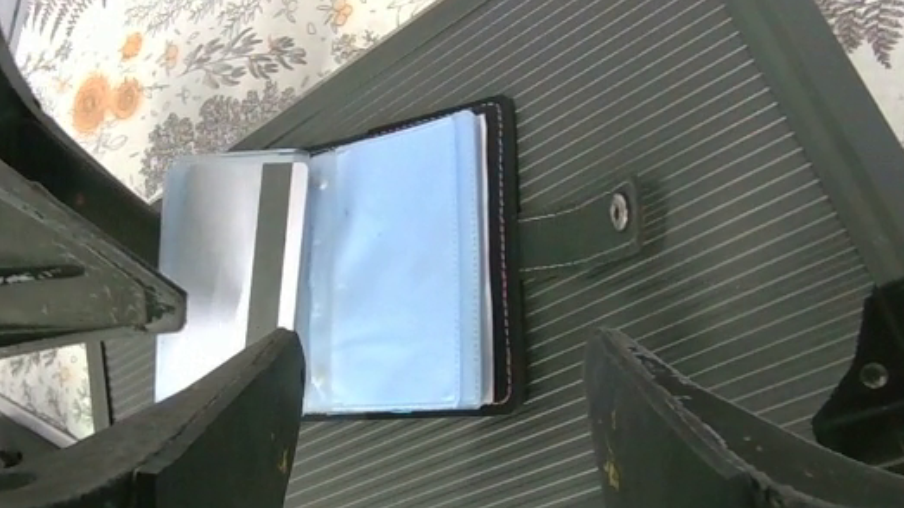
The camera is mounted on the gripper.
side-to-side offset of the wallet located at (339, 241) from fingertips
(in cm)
Something like 3.7 centimetres left.
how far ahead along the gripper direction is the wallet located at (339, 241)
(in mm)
91 millimetres or so.
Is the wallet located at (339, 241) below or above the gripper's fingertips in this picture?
The wallet located at (339, 241) appears above the gripper's fingertips in the picture.
